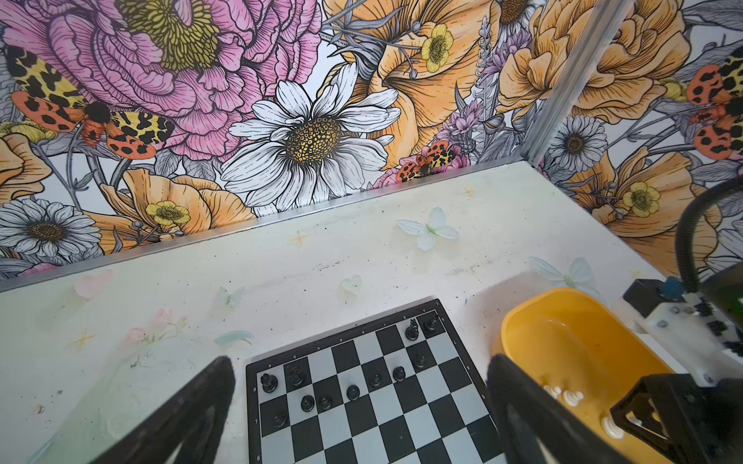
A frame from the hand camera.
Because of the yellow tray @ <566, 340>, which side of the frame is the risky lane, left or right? right
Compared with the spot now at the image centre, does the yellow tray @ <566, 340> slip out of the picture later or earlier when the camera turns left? earlier
